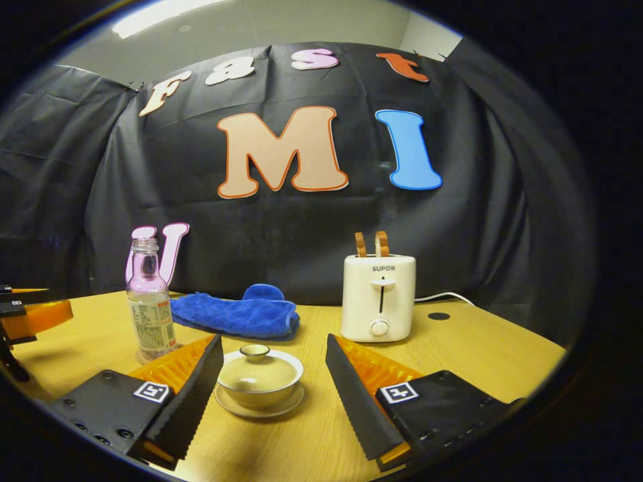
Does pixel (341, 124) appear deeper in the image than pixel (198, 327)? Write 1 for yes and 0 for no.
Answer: 1
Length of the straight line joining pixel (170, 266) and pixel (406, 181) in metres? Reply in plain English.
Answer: About 0.779 m apart.
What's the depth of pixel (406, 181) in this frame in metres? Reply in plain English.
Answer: Looks like 0.566 m.
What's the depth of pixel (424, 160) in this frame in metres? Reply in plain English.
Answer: About 0.556 m from the camera.
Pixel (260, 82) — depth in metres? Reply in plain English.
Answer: That's 0.584 m.
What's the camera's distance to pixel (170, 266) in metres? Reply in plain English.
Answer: Looks like 0.557 m.
